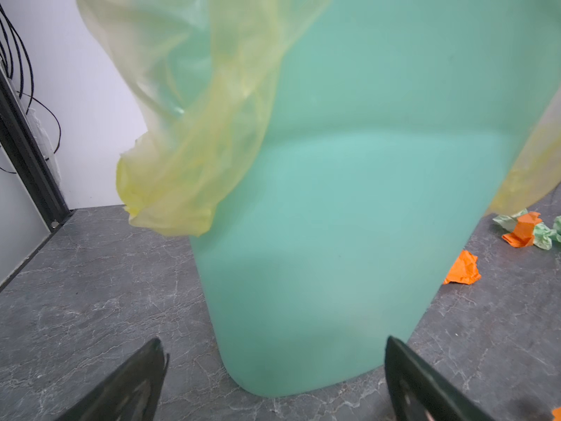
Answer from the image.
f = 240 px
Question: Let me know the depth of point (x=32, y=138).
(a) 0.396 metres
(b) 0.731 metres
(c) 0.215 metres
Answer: a

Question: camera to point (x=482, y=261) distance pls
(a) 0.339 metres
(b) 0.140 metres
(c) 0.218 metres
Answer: a

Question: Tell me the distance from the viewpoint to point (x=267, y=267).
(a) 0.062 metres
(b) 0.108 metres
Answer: b

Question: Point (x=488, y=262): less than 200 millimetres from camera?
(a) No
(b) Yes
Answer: a

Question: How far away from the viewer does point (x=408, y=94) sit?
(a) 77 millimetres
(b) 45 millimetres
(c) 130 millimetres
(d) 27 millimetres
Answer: a

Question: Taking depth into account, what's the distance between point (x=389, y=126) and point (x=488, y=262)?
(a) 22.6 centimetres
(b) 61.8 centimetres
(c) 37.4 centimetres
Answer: c

